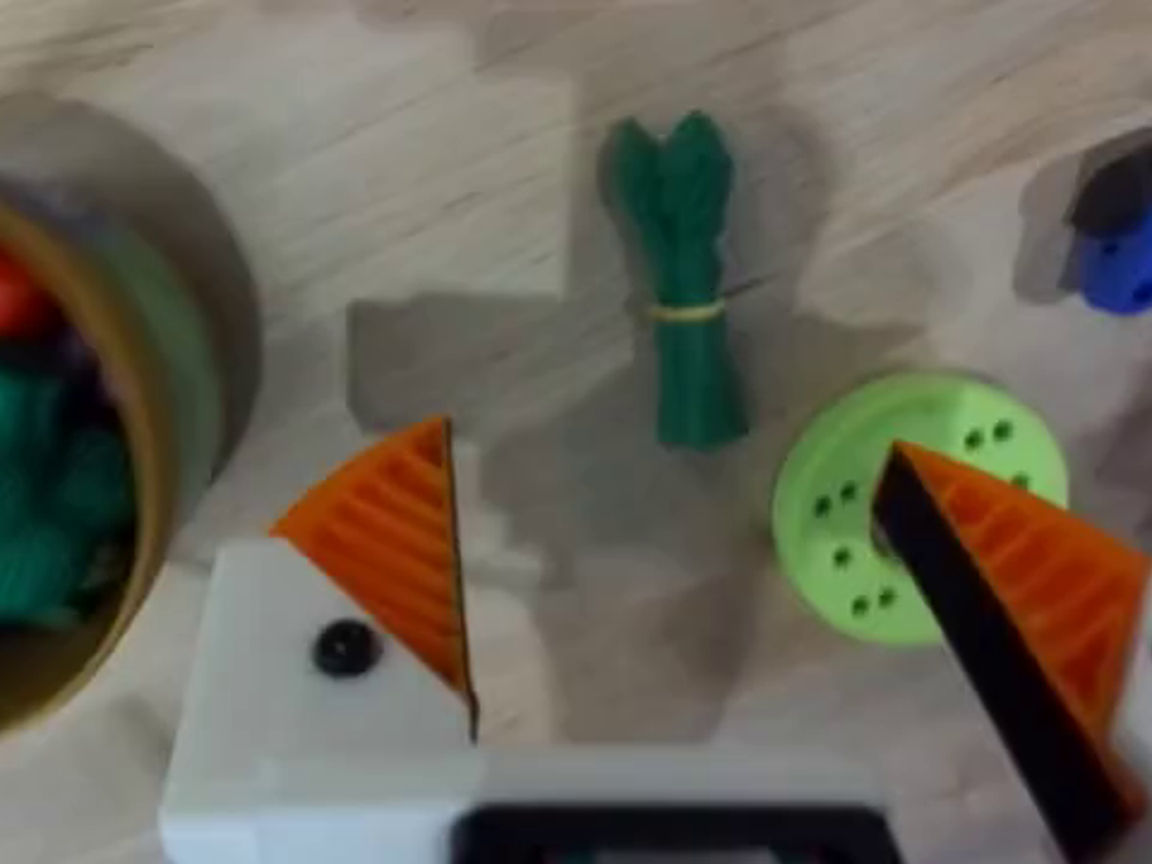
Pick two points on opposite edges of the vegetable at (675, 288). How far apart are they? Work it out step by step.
Actual size ≈ 9.1 cm
Edge pixels: (667, 134), (684, 446)
Size in the image = sqrt((684 - 667)^2 + (446 - 134)^2) = 312 px
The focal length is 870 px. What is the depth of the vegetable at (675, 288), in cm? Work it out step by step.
Distance = focal length * actual size / size in the image = 870 * 9.1 / 312 = 25.4 cm
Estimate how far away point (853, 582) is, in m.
0.282
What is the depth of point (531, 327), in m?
0.278
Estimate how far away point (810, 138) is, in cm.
26.1
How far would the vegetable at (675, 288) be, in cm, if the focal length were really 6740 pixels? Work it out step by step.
Distance = focal length * actual size / size in the image = 6740 * 9.1 / 312 = 196.6 cm
